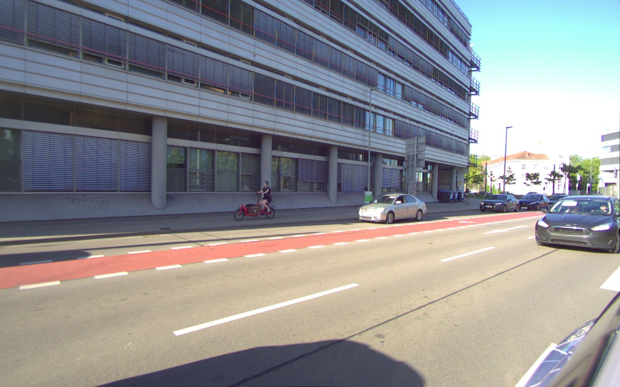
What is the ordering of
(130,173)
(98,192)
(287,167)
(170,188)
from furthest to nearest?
1. (287,167)
2. (170,188)
3. (130,173)
4. (98,192)

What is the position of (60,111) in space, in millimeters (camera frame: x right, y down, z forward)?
(-9330, -2860, 12209)

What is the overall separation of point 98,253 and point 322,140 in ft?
49.7

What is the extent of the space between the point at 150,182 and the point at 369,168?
15252 millimetres

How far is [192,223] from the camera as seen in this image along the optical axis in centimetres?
1269

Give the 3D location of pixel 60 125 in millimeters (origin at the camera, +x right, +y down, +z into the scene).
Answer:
(-9235, -2316, 12079)

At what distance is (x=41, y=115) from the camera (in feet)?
38.9

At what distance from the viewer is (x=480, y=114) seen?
146 feet

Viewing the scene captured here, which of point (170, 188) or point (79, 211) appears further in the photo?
point (170, 188)

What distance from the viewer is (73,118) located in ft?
41.0

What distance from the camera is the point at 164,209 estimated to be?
14.1 metres

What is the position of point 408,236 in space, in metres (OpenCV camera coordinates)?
(3.42, 1.52, 10.73)

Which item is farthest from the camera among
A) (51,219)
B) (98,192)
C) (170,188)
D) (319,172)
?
(319,172)

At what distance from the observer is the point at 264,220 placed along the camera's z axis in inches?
577

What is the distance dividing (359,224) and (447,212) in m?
11.5

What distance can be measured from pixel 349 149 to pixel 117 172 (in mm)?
16256

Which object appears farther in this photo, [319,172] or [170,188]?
[319,172]

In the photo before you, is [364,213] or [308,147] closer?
[364,213]

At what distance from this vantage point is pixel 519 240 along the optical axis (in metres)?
10.1

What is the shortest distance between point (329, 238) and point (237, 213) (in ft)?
18.0

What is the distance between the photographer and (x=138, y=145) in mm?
13968

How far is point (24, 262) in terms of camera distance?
662cm

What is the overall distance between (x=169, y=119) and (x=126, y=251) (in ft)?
27.7
